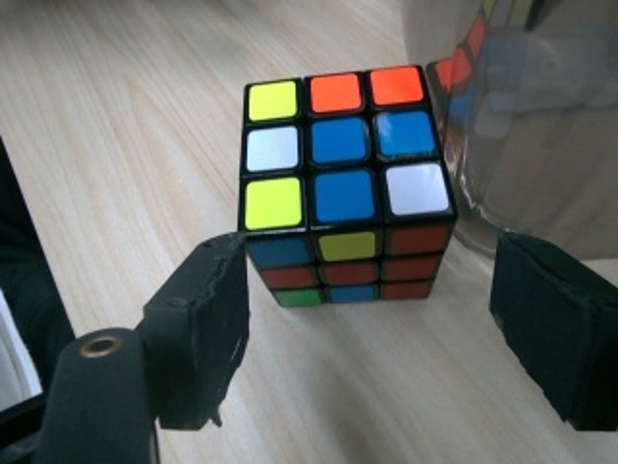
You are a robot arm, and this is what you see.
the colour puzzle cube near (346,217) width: 5cm
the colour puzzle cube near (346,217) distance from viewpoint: 11cm
